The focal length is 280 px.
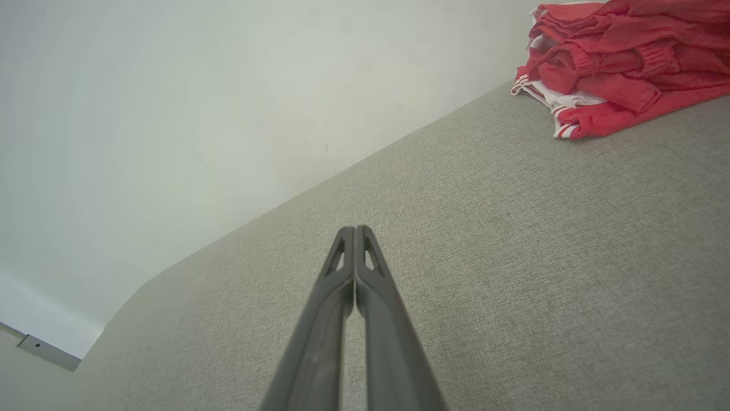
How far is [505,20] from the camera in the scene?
0.504 meters

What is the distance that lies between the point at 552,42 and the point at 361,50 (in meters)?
0.356

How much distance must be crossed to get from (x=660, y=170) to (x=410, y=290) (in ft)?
0.627

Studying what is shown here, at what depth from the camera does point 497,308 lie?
6.91 inches

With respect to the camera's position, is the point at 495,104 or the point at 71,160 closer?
the point at 495,104

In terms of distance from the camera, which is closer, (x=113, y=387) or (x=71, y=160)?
(x=113, y=387)

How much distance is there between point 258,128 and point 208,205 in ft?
0.846

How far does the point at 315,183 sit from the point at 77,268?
32.35 inches

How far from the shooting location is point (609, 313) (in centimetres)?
14.6

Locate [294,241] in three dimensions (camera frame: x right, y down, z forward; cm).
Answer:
(-8.9, 1.9, 35.2)

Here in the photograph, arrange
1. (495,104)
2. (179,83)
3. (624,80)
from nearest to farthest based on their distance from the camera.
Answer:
(624,80) → (495,104) → (179,83)

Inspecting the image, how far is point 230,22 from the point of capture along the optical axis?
50.1cm

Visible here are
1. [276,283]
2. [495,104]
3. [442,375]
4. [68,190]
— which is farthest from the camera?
[68,190]

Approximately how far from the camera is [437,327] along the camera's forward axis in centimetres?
18.6

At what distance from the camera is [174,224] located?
749mm

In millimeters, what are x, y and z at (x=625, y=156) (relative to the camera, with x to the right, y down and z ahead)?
(195, -52, 203)

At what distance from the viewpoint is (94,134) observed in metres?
0.611

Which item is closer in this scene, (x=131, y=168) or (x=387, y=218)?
(x=387, y=218)

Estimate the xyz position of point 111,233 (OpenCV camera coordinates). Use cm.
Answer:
(-71.3, 2.2, 76.4)

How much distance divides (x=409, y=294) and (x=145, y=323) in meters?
0.431

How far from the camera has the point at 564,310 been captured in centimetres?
15.7

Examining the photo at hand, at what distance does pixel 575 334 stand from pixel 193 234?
2.815ft

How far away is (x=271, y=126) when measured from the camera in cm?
60.8
